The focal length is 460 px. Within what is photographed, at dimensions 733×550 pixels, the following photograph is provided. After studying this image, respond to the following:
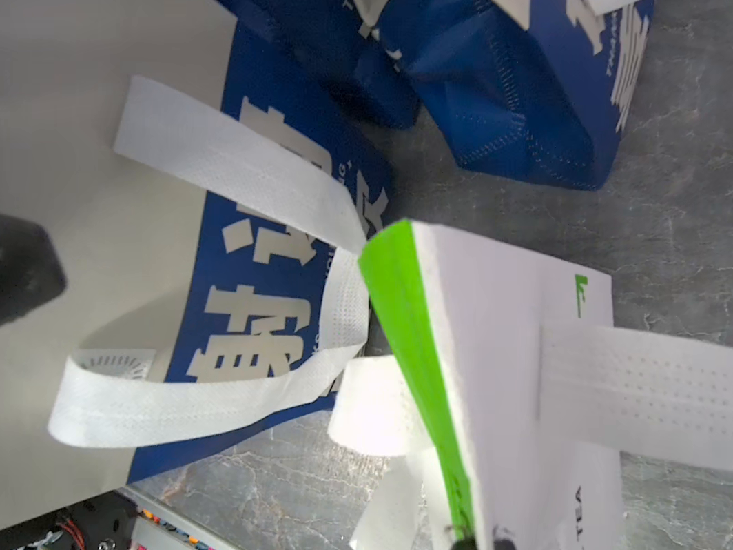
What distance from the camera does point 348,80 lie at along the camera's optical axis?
32.9 centimetres

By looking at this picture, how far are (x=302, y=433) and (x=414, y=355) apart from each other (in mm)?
341

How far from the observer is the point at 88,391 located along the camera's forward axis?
7.18 inches

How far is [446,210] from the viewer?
1.219 feet

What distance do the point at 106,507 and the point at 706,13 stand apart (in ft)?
2.107

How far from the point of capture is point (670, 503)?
272mm

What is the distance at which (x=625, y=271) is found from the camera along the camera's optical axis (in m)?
0.303

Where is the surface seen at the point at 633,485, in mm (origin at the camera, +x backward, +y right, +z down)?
(-284, 186, 138)

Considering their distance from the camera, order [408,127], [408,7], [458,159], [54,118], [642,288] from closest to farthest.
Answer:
[54,118] → [408,7] → [642,288] → [458,159] → [408,127]

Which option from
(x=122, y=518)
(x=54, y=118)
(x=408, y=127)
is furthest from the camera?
(x=122, y=518)

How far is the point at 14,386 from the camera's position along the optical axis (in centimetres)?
18.4

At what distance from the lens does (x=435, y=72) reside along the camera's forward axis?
25.5cm

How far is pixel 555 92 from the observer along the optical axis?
223 mm

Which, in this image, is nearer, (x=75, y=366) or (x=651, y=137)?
(x=75, y=366)

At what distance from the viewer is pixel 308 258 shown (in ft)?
0.921

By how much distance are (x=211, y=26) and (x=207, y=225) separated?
0.075m

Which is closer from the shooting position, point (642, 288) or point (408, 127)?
point (642, 288)

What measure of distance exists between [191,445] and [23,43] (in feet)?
0.516

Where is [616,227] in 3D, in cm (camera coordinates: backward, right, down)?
(-30.9, 18.2, -3.4)

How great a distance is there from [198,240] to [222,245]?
1.2 centimetres

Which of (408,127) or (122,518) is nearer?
(408,127)

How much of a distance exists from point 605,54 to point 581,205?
0.123 metres

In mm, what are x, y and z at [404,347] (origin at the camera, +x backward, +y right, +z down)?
(-95, 8, 14)
